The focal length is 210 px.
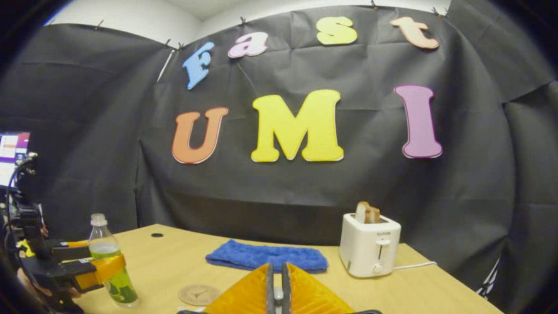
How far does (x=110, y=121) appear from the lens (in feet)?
2.752

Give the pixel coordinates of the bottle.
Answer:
(103, 249)

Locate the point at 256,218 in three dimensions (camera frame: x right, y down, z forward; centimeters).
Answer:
(-9.0, 27.1, 74.4)

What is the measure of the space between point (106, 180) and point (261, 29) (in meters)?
1.315

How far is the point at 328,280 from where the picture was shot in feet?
1.372

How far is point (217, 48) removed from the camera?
1.087 m

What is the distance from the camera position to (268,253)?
570 mm

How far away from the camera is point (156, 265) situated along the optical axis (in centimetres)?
42.2

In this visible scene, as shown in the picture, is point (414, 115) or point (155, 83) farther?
point (155, 83)

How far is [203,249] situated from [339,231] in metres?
0.498

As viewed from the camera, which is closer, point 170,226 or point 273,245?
point 273,245

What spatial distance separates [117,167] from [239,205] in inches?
29.40

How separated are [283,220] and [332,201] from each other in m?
0.201

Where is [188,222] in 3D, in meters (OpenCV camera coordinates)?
(-0.433, 0.344, 0.839)

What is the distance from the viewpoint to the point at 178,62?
46.02 inches

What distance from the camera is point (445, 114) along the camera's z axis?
546mm

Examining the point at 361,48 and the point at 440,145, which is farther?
the point at 361,48

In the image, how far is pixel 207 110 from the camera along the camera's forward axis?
954 mm
